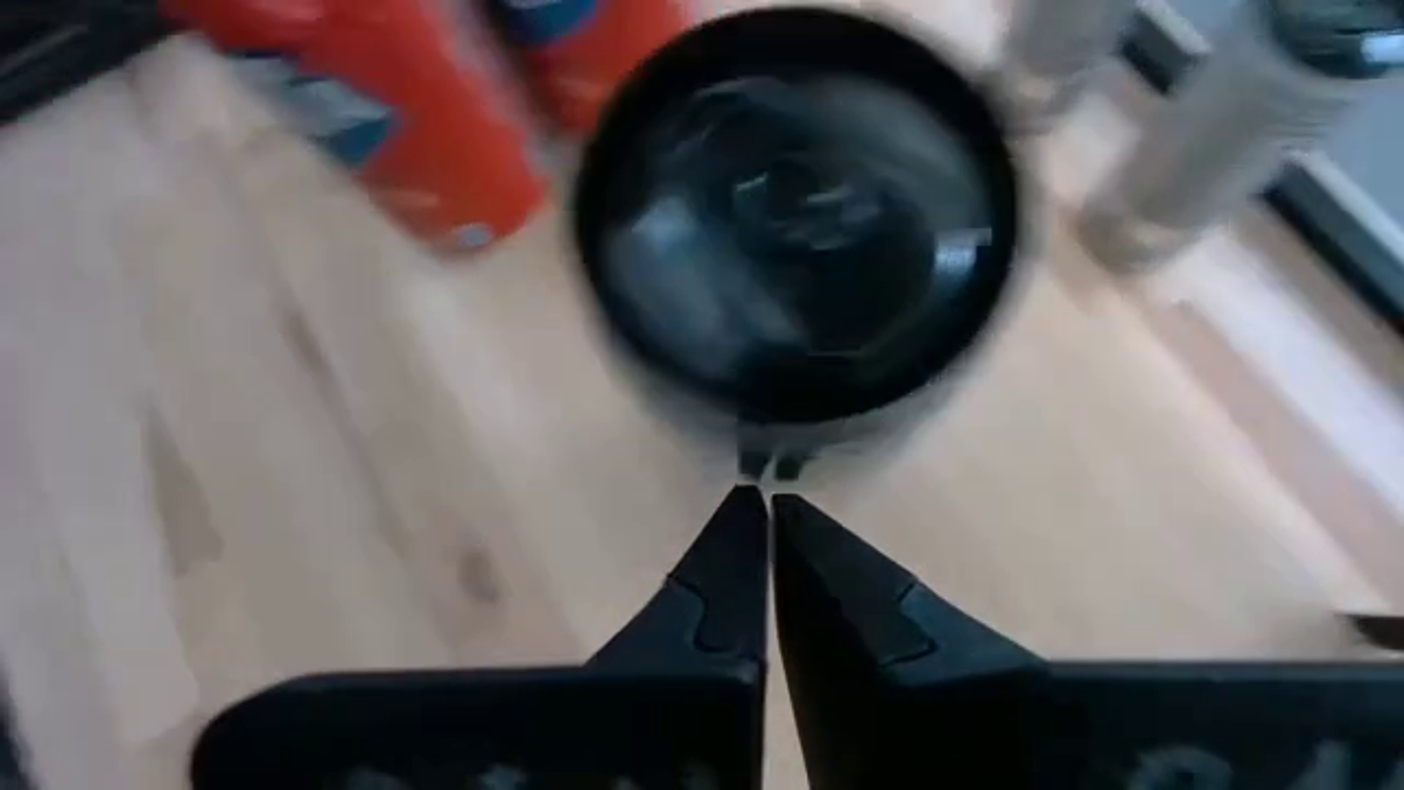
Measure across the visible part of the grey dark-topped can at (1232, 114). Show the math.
Actual size ≈ 5.3 cm
Endpoints: (1193, 72), (1282, 167)
Apparent size = √((1282 - 1193)² + (167 - 72)²) = 130 px
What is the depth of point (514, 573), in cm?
37.5
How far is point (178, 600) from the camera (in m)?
0.387
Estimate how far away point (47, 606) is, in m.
0.392
